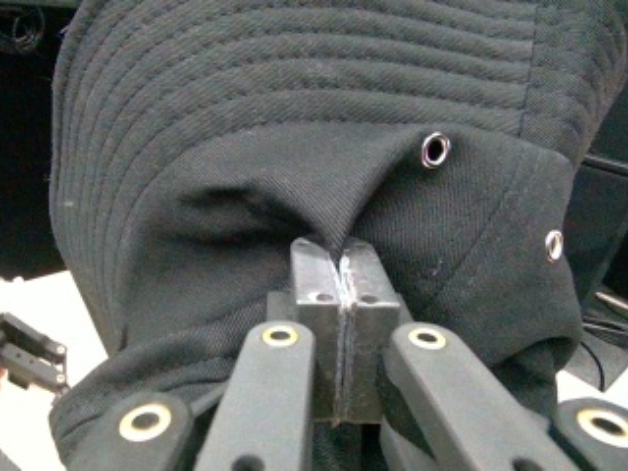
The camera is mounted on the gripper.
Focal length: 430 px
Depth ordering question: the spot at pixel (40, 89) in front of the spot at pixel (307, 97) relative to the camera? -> No.
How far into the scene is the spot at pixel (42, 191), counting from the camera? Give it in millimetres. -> Around 1073 millimetres.
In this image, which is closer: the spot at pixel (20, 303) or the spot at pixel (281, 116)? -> The spot at pixel (281, 116).
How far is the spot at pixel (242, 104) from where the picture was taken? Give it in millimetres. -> Around 107 millimetres.
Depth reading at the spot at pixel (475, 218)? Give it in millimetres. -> Around 117 millimetres.
